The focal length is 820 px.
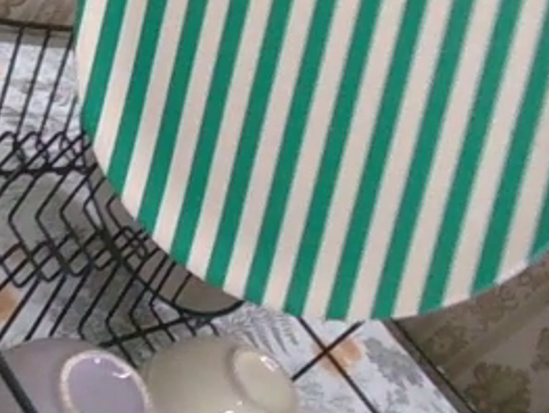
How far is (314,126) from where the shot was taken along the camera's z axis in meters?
0.372

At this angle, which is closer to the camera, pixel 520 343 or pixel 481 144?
pixel 481 144

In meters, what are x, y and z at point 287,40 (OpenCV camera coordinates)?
(0.005, -0.074, 0.367)

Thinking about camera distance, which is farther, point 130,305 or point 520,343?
point 520,343

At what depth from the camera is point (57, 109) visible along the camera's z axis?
71.0 cm

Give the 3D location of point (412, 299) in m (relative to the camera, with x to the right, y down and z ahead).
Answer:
(0.060, 0.041, 0.376)

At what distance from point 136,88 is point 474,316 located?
58.9cm

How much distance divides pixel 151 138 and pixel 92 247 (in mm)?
255

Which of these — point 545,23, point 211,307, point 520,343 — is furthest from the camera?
point 520,343

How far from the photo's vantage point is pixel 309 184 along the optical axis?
37.5 centimetres

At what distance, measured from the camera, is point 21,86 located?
0.699m

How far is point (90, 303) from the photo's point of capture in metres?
0.563

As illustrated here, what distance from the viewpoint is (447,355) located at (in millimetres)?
885

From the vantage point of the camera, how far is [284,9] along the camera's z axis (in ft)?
1.198

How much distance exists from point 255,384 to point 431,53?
21.2cm

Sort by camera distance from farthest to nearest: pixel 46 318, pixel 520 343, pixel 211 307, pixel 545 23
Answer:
pixel 520 343 → pixel 211 307 → pixel 46 318 → pixel 545 23

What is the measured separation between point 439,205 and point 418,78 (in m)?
0.057

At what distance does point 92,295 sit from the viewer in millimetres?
571

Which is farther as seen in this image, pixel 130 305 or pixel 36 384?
pixel 130 305

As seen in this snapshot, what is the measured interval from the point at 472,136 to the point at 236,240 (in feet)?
0.374

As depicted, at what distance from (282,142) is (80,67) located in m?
0.099

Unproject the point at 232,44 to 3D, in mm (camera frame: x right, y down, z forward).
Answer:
(-19, -73, 367)

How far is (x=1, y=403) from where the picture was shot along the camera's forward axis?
0.359 meters
